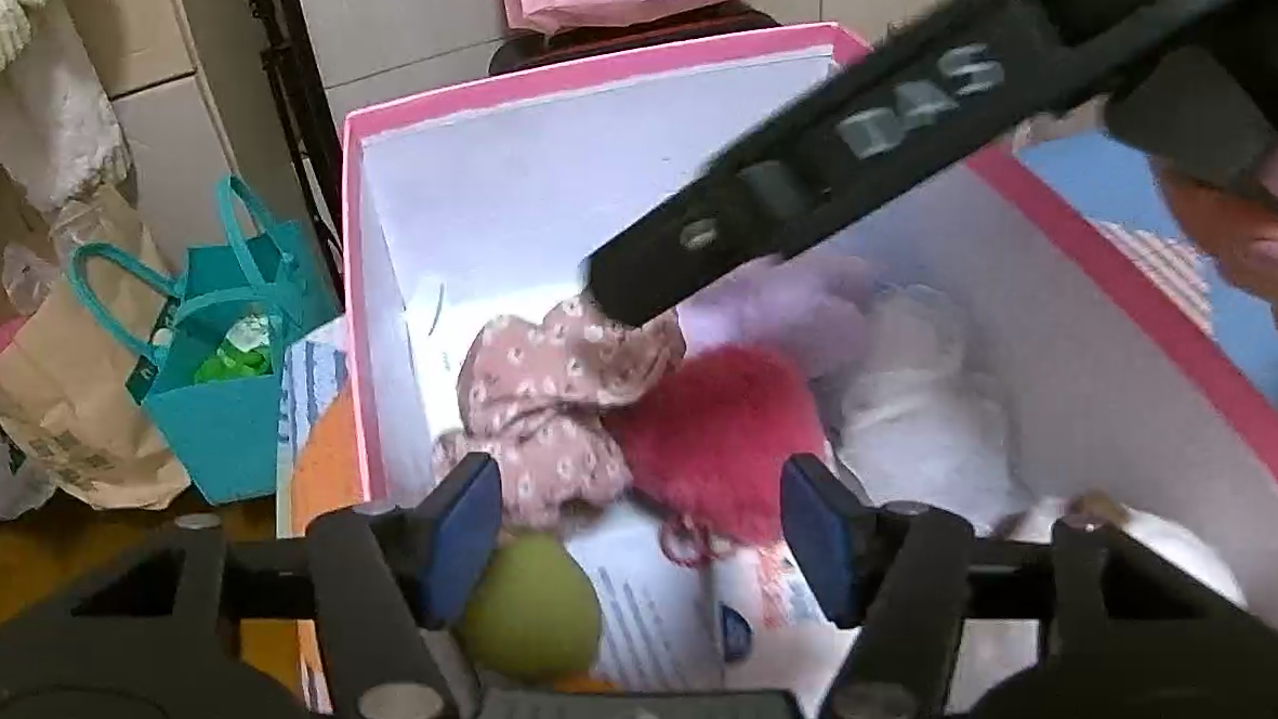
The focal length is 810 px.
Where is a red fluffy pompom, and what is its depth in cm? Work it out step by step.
Pixel: (710, 442)
Endpoints: (675, 512), (760, 348)
Apparent size = √((760 - 675)² + (512 - 348)²) = 185 px
Real size ≈ 5.5 cm
Depth = focal length · real size / apparent size = 810 · 5.5 / 185 = 24.1 cm
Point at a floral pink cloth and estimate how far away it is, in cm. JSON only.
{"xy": [536, 388], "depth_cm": 20.5}
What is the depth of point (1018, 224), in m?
0.237
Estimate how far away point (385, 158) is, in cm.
29.5
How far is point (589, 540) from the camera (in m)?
0.263
